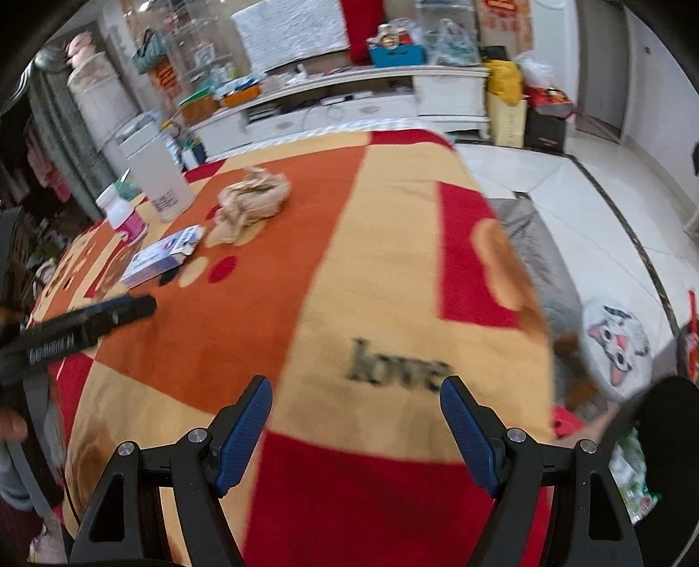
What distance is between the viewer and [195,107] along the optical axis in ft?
4.358

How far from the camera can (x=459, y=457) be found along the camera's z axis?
0.102 metres

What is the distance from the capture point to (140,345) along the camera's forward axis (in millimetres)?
187

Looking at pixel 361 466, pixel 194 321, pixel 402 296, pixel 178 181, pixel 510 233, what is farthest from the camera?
pixel 510 233

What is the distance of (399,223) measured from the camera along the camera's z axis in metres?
0.209

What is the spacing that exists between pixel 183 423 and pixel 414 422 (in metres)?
0.145

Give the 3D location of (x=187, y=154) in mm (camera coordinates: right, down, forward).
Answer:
(-1228, -1028, 1652)

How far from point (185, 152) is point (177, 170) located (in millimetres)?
1884

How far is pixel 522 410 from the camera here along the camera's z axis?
10.9cm

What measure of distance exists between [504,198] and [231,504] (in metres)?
1.224

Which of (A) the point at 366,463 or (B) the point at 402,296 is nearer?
(A) the point at 366,463

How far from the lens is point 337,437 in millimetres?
120

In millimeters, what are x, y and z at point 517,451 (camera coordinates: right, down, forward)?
(51, 49, 58)

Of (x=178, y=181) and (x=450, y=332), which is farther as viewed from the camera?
(x=178, y=181)

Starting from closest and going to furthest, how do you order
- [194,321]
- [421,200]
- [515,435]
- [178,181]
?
1. [515,435]
2. [194,321]
3. [421,200]
4. [178,181]

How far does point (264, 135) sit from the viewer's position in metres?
1.560

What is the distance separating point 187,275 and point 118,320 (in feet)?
0.299

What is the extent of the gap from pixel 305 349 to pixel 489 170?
4.417 ft

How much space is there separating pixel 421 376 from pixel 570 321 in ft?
2.471

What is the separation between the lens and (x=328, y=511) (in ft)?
0.312

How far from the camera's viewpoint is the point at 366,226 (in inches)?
8.43

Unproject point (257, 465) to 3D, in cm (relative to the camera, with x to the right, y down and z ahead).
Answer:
(-5.0, 9.6, 11.5)

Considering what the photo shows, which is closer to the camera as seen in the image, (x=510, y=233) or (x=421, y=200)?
(x=421, y=200)
